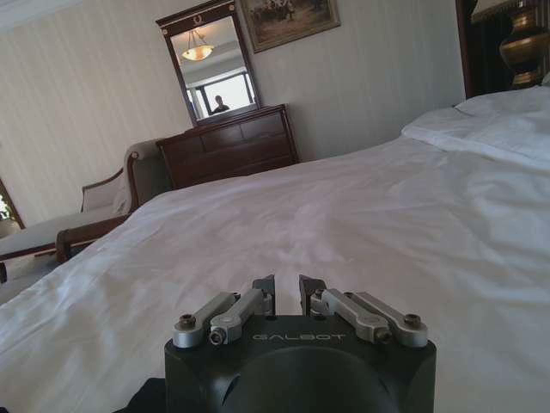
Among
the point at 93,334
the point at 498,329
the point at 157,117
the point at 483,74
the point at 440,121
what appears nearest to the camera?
the point at 498,329

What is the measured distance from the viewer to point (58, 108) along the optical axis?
3.343 m

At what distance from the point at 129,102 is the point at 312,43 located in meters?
1.823

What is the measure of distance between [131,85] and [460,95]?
9.941 feet

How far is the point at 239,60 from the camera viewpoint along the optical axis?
9.906ft

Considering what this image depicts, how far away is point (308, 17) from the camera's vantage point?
2.884 meters

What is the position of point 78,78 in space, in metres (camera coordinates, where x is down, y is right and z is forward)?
(-1.263, -1.863, 3.237)

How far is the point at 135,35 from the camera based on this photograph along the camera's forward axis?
3071 mm

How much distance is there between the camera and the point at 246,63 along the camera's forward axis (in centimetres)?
301.0

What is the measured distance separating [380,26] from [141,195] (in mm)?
2499

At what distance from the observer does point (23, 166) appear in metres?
3.563

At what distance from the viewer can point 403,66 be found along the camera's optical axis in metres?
2.927

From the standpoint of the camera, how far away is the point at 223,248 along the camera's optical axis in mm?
637

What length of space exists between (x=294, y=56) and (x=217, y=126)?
96.6cm

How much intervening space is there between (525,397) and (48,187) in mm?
4265

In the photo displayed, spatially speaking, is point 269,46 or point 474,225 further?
point 269,46

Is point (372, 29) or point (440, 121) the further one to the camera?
point (372, 29)

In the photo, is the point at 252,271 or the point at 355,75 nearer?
the point at 252,271

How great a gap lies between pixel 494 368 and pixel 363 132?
3.065 metres

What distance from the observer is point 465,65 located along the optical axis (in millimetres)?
2774

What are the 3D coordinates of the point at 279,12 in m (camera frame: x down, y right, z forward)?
(-1.700, 0.079, 2.891)

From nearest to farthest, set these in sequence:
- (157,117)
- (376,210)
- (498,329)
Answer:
1. (498,329)
2. (376,210)
3. (157,117)

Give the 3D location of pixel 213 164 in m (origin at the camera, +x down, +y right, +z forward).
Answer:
(-0.377, -0.489, 2.886)
